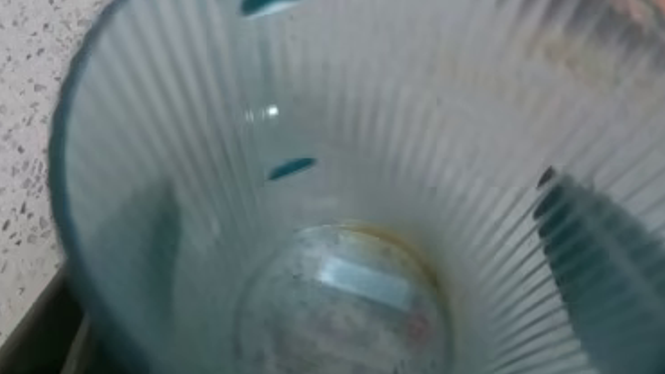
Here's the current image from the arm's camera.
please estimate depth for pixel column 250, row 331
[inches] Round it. 6 in
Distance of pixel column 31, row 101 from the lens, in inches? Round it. 8 in
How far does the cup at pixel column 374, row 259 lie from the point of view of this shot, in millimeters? 161 mm
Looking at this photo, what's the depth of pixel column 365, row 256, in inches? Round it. 6 in
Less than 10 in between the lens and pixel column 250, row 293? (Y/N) Y
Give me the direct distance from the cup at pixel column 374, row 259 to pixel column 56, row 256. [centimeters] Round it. 10 cm
